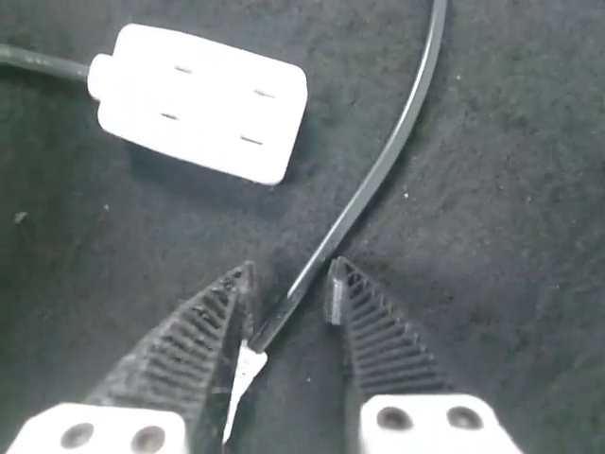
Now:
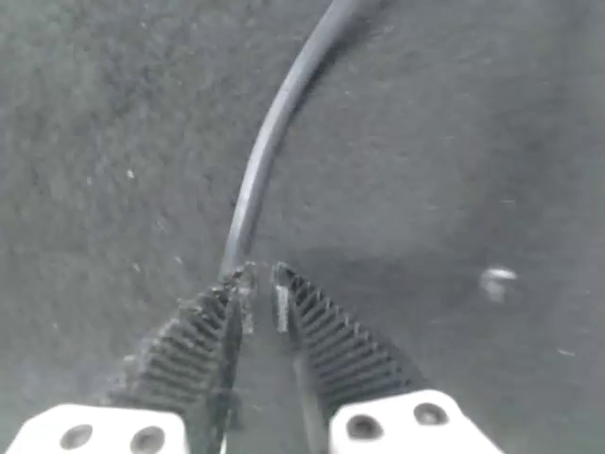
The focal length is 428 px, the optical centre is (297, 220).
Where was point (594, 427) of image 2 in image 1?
out of view
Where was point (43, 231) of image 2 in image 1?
[266, 435]
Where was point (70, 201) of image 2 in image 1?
[291, 406]
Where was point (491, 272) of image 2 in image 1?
out of view
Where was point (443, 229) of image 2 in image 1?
out of view
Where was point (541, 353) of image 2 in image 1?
out of view
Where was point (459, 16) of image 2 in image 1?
out of view
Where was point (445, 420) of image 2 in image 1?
on the gripper
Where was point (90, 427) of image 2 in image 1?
on the gripper
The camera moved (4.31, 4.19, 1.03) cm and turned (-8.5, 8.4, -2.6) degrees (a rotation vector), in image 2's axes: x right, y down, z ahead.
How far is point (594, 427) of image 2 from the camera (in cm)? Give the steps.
Same point in image 1: out of view, so can't triangulate
Estimated depth ≈ 17.6 cm
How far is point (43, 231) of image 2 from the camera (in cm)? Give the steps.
Same point in image 1: (266, 435)
Lens distortion: small
Corrected for the turn = (266, 435) rotated by (8.5, -8.4, 2.6) degrees = (197, 361)
Shift in x = 197 - 43 = 154 px
Pixels from centre = 197 - 297 = -100 px
Depth = (focal length · move right - pixels from centre · move ahead) / shift = (428 · 4.31 - (-100) · 1.03) / 154 = (1844.68 - (-103)) / 154 = 1947.68 / 154 = 12.6 cm
